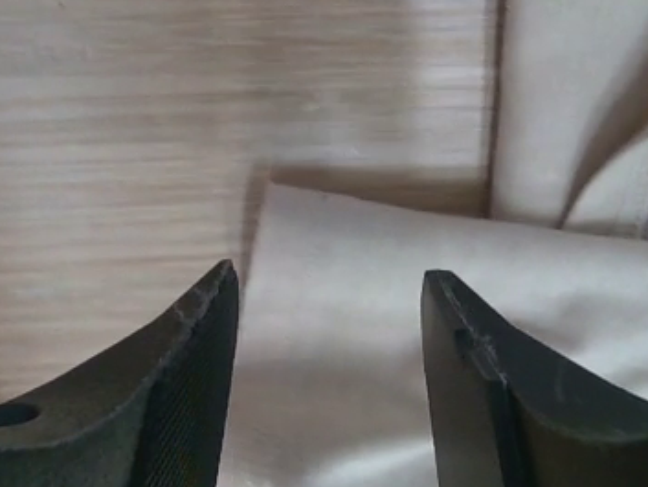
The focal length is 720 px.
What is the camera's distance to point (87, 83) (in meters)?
0.165

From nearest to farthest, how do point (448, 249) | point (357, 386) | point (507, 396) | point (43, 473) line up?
1. point (43, 473)
2. point (507, 396)
3. point (448, 249)
4. point (357, 386)

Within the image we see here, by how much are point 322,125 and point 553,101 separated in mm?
56

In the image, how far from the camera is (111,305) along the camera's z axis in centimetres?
19.9

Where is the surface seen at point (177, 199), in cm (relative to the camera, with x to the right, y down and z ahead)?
(-3.7, -1.1, 18.4)

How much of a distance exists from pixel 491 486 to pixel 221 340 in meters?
0.057

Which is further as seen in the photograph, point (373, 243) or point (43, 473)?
point (373, 243)

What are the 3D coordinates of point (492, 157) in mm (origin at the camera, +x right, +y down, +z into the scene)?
(44, -23, 186)

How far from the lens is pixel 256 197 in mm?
185

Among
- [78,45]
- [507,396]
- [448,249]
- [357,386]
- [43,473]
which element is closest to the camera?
[43,473]

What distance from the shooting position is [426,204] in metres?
0.191

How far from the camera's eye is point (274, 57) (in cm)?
16.6

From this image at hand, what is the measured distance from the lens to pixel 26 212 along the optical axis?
18.1cm

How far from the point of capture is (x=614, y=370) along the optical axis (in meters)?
0.223

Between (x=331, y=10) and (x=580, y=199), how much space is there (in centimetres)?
7.8

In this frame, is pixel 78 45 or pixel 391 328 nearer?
pixel 78 45

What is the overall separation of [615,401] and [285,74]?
0.115 m

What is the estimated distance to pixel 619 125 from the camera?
0.563ft

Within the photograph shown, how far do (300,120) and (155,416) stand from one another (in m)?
0.107

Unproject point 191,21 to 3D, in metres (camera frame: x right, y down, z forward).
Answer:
(-0.030, -0.050, 0.160)

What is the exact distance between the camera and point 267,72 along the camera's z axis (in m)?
0.168

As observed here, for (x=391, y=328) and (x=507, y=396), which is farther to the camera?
(x=391, y=328)

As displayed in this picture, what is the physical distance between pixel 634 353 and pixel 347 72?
0.123 meters
